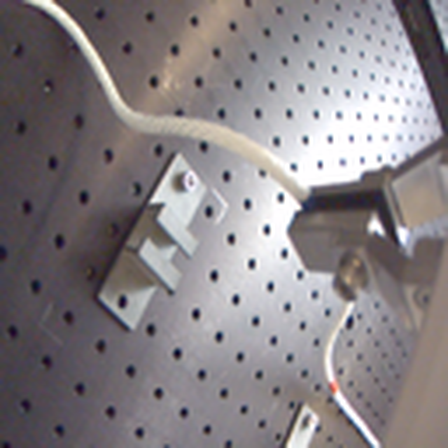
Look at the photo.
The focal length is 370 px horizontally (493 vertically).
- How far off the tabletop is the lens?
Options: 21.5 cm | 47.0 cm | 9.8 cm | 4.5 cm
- 21.5 cm
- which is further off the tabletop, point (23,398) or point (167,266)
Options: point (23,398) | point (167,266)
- point (167,266)
